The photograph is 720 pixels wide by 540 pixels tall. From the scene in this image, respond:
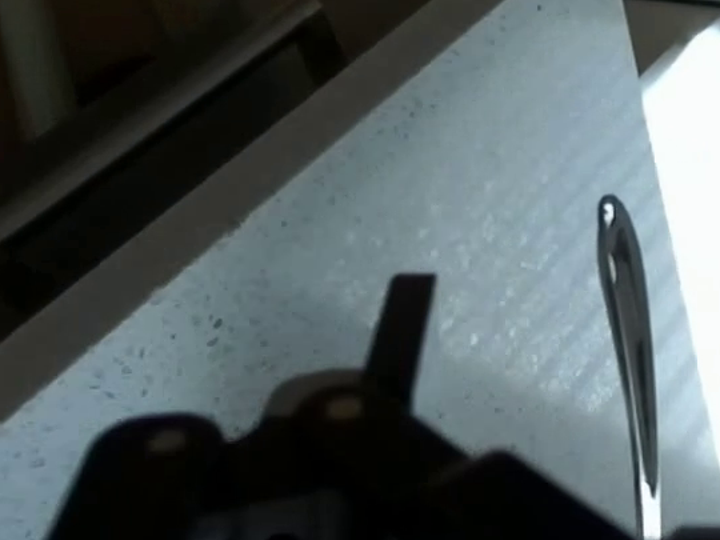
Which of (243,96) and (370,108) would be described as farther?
(243,96)

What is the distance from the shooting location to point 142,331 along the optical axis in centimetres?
31.6

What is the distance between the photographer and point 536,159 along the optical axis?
0.423 m

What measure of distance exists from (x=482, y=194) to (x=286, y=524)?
11.83 inches

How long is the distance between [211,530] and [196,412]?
0.232 m

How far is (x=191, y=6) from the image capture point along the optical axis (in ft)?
2.224

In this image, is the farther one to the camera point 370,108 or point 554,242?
point 554,242

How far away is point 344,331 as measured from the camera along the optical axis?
0.375m

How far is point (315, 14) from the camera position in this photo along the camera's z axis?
46.0cm

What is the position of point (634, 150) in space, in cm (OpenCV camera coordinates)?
(13.7, -6.0, 47.4)

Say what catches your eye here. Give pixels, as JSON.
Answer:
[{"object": "long thin handle", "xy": [632, 330]}]

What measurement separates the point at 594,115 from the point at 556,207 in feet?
0.155

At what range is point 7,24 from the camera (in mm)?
626

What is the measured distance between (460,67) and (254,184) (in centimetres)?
9.7

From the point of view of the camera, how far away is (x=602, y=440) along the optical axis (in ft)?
1.735

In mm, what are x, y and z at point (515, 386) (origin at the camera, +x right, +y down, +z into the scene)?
(74, 55, 461)

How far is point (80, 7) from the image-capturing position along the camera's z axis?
666 millimetres

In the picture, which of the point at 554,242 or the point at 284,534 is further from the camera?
the point at 554,242
